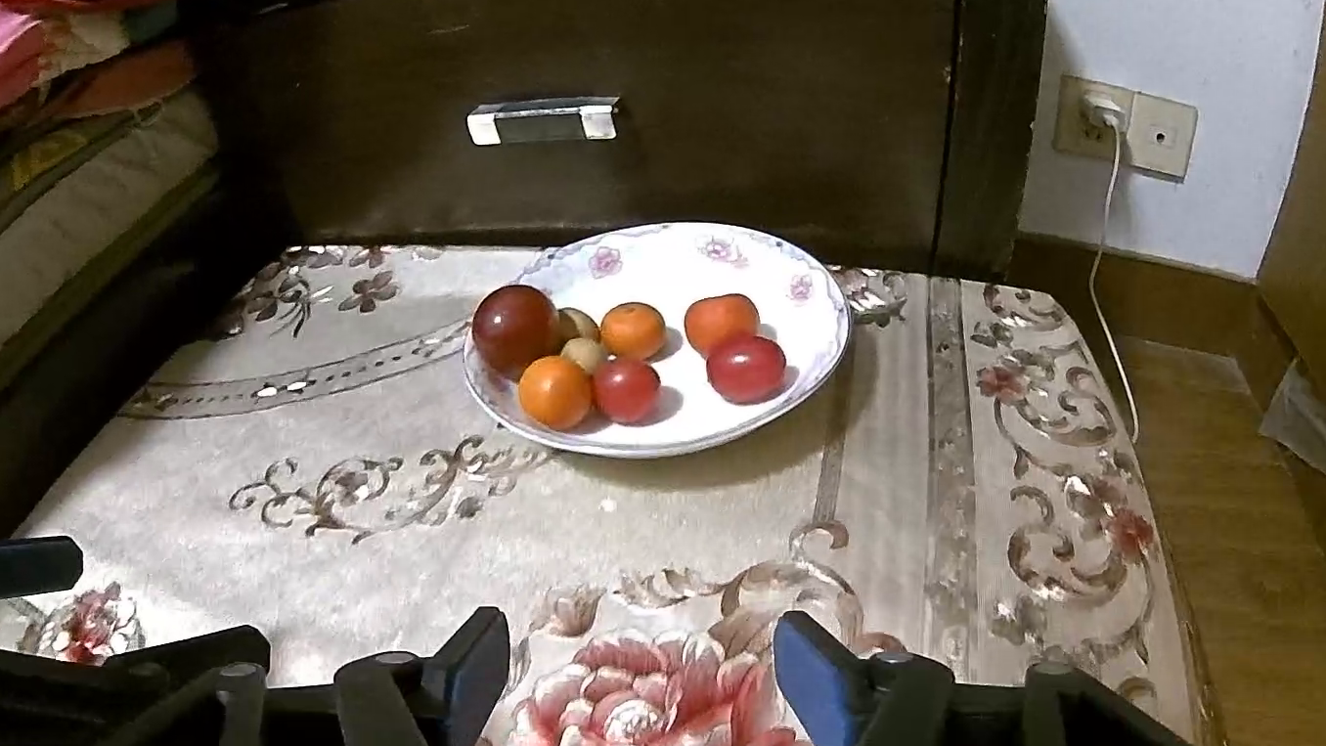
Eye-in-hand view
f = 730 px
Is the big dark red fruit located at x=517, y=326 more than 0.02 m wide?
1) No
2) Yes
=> 2
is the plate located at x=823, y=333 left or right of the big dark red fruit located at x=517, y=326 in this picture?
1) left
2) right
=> 2
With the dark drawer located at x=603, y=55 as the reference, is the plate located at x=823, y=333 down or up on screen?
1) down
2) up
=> 1
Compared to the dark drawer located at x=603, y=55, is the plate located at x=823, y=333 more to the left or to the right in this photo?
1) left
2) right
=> 2
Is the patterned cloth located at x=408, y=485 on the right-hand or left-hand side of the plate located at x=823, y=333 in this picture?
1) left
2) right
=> 1
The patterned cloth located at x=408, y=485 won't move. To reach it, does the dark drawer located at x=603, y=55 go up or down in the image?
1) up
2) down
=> 2
